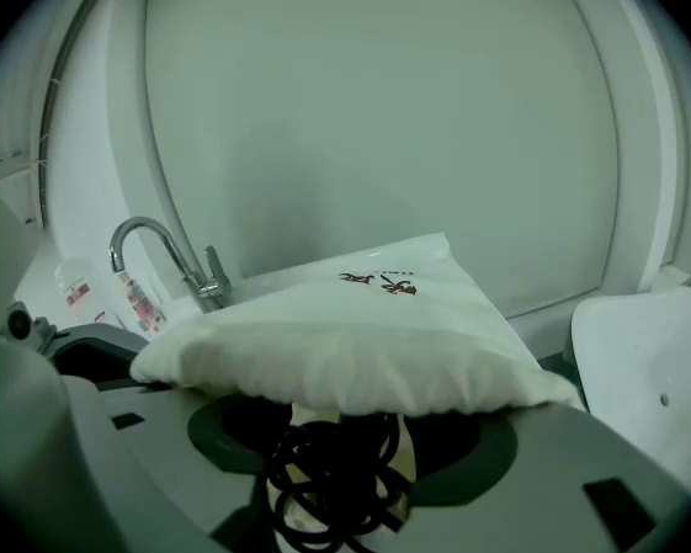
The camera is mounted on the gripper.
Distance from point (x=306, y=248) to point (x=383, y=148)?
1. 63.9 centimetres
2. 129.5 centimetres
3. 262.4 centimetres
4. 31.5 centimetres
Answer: 4
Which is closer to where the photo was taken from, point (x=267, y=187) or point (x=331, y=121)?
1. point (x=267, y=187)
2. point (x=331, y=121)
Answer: 2
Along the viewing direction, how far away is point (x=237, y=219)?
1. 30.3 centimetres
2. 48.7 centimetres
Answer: 2
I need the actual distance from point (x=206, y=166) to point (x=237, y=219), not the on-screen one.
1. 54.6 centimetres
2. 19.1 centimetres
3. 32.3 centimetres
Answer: 2
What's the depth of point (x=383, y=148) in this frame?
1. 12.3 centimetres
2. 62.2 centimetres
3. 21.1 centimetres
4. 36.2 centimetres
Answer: 4
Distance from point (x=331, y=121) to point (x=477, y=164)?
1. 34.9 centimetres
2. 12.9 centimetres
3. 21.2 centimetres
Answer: 1
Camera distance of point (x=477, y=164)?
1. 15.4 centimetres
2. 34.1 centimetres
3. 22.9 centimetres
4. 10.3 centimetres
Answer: 2
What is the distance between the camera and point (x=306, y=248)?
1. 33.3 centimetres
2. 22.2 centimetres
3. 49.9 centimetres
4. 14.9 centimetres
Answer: 3
